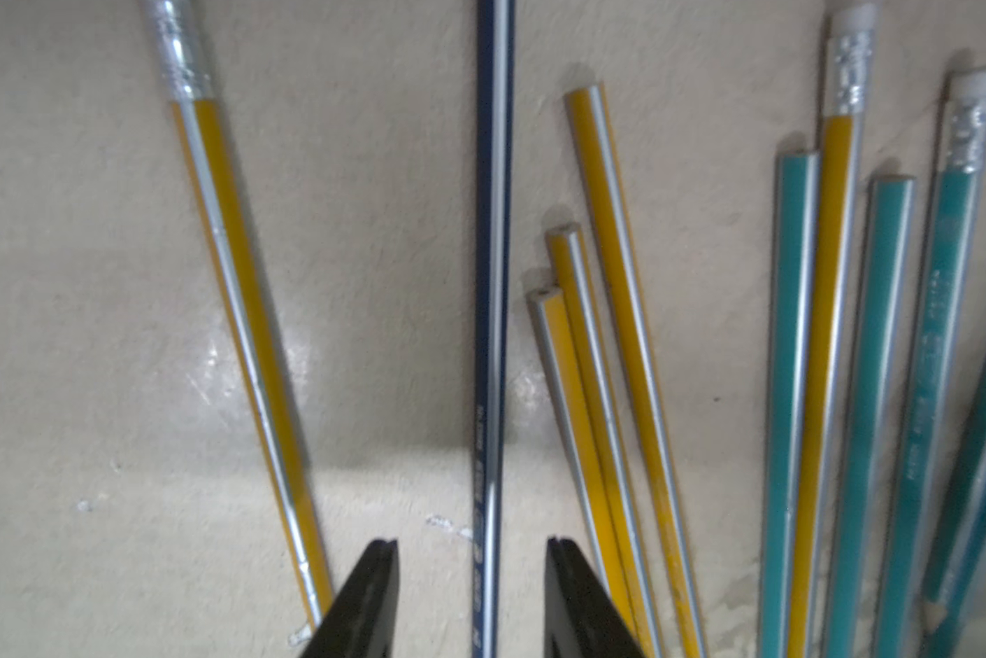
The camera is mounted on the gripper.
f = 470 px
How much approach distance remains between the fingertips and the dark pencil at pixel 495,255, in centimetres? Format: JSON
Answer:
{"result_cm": 2.6}
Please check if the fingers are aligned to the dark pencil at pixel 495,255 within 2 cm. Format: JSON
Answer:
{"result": false}
